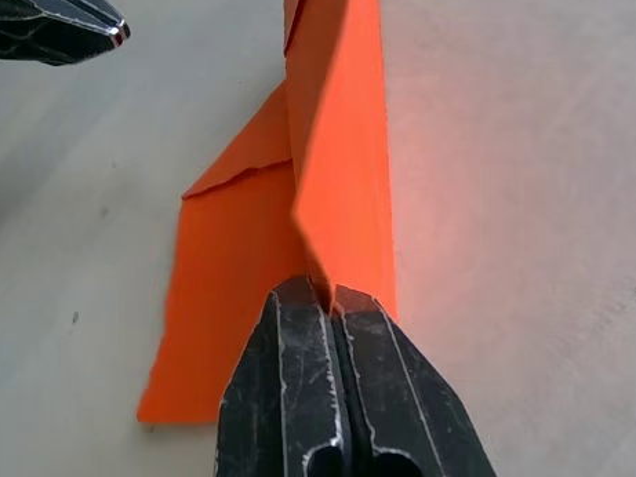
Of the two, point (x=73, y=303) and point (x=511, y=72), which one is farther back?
point (x=73, y=303)
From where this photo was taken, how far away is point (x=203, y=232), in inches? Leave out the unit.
6.3
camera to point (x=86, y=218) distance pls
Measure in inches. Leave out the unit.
7.8
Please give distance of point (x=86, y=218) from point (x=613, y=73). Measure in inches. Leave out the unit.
6.8
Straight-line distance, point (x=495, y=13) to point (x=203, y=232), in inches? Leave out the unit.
4.1
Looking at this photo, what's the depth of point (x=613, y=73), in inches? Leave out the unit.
5.0
